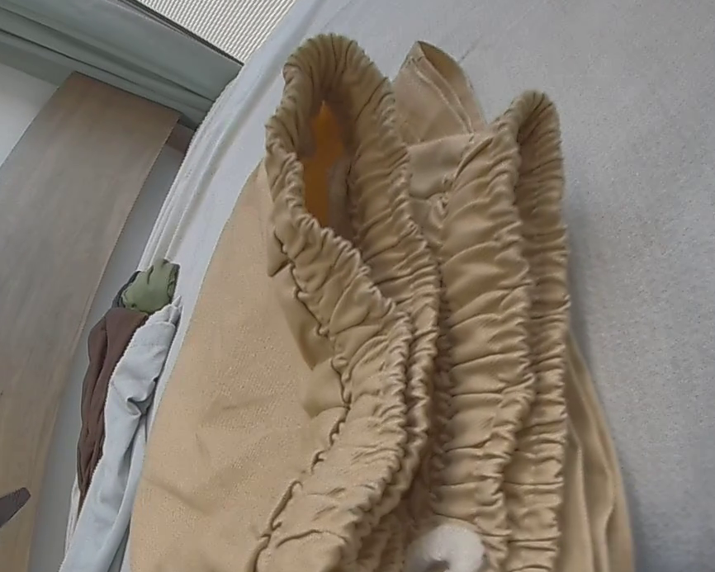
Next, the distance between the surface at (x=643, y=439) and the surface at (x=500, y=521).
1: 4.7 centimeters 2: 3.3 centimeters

2

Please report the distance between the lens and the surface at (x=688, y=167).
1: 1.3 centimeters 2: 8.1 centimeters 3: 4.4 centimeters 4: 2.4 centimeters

2

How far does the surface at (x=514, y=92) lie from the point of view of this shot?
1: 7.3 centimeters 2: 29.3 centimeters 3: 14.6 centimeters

3

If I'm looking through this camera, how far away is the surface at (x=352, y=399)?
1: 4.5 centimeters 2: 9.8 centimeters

2

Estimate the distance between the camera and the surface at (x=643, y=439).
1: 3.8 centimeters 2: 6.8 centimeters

2

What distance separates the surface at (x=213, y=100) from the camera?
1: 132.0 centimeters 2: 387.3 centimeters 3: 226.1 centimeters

1

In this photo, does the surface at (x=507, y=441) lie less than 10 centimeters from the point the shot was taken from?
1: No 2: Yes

2

